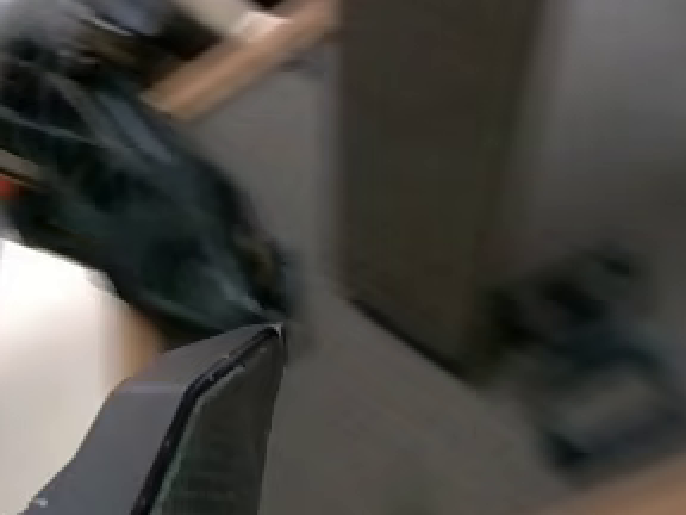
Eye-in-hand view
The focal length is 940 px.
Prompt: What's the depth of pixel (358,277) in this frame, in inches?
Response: Looks like 6.3 in.

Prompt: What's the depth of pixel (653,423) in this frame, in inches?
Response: Looks like 5.0 in.

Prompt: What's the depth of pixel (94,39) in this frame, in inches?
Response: Looks like 8.2 in.

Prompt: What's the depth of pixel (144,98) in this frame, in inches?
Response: Looks like 7.4 in.

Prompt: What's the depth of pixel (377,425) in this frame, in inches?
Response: Looks like 6.0 in.

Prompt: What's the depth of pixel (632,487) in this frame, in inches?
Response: Looks like 4.9 in.

